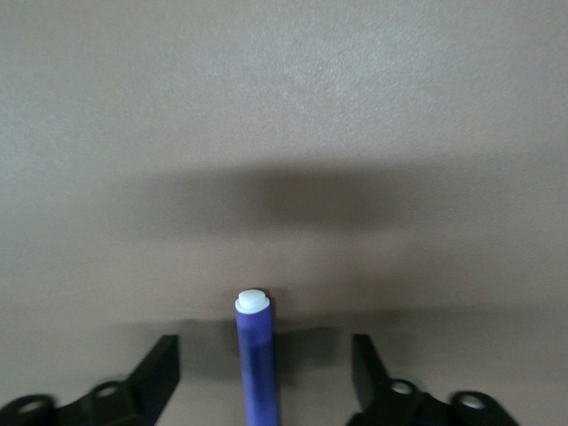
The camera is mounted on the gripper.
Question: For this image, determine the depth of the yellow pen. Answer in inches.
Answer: I don't see any yellow pen in this image.

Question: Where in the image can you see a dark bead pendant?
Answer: I don't see the dark bead pendant anywhere in the frame.

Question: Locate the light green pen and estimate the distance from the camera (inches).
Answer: This image doesn't seem to have a light green pen in it.

Question: i need the depth for the spot at (374, 401)
Answer in inches.
Answer: Maybe 4.0 inches.

Question: Looking at this photo, what's the depth of the dark purple pen (inches)?
Answer: Somewhere near 5.9 inches.

